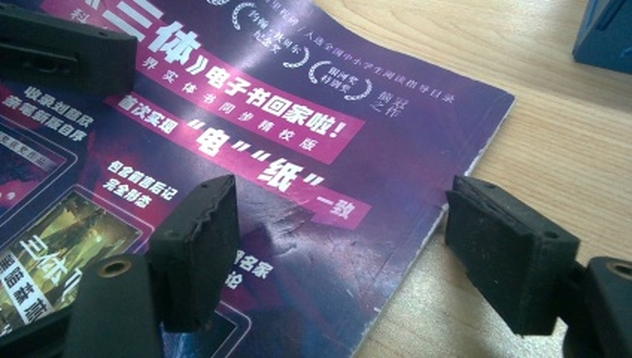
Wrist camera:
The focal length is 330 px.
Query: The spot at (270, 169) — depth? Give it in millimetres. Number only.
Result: 116
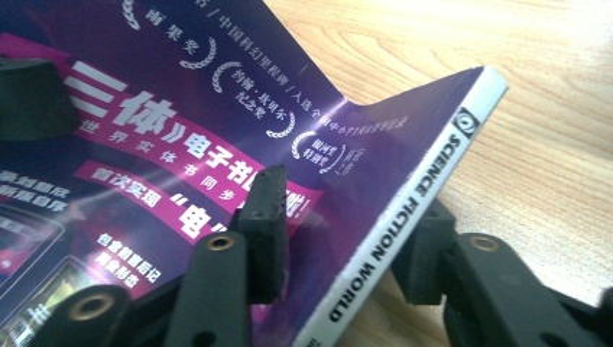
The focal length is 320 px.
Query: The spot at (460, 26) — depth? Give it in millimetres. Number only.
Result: 153
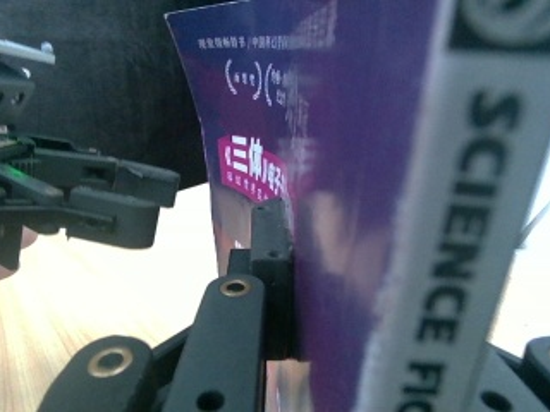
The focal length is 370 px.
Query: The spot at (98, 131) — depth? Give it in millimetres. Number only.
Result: 1159
